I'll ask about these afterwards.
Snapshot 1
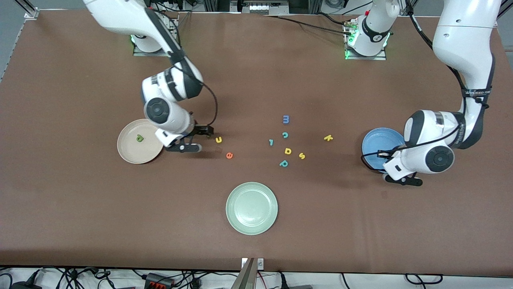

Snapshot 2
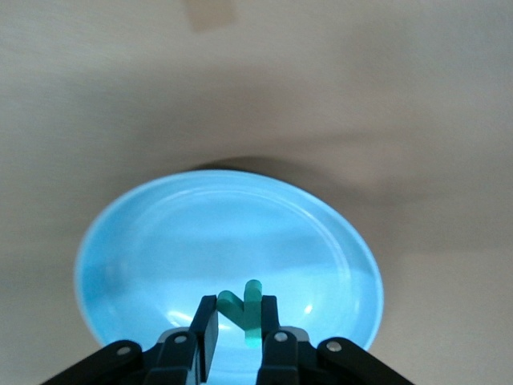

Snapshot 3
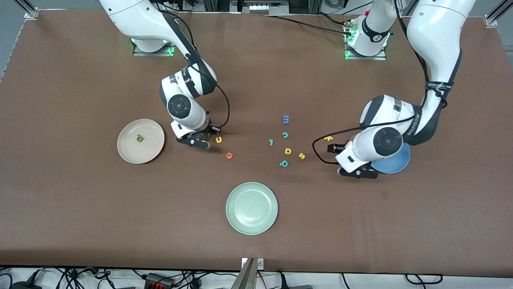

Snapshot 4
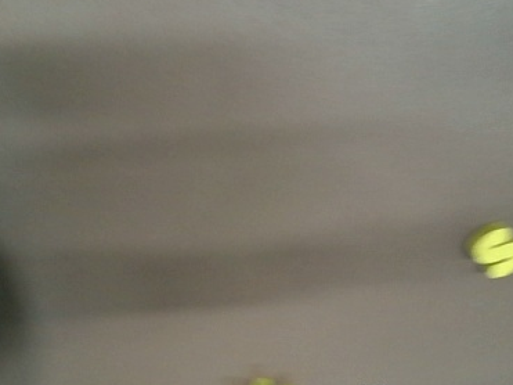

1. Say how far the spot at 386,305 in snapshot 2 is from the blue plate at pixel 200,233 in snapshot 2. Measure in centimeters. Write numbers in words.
fourteen centimetres
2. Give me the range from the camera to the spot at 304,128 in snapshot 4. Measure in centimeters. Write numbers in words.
twenty-three centimetres
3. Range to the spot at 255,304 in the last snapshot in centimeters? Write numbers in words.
twenty-six centimetres
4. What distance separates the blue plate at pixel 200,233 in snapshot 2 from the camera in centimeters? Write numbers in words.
twenty centimetres
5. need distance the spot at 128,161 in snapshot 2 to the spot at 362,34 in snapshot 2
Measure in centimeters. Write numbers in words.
fifteen centimetres
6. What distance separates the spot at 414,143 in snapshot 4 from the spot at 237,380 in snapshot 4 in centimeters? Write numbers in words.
fifteen centimetres
